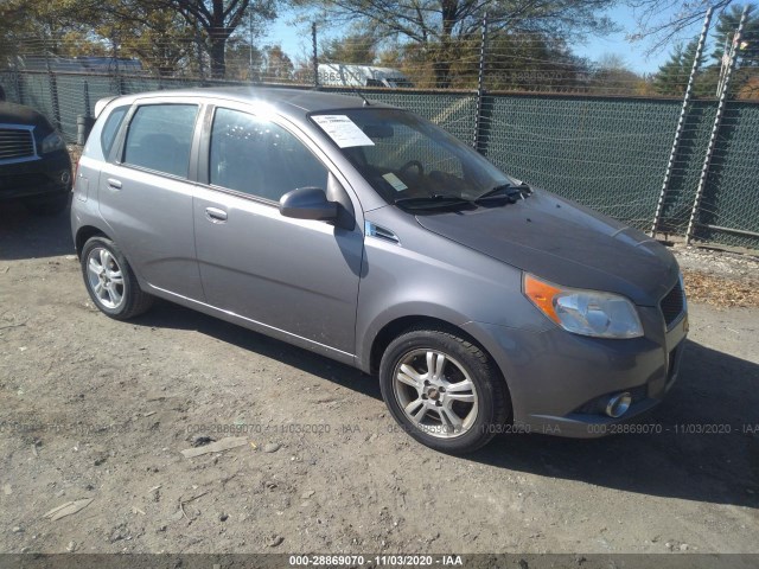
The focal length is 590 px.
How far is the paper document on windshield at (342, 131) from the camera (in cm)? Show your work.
Opposite edges: (311, 116), (374, 145)
Actual size ≈ 41.1 cm
Size in pixels = √((374 - 311)² + (145 - 116)²) = 69 px
Depth = focal length · actual size / size in pixels = 590 · 41.1 / 69 = 351.4 cm
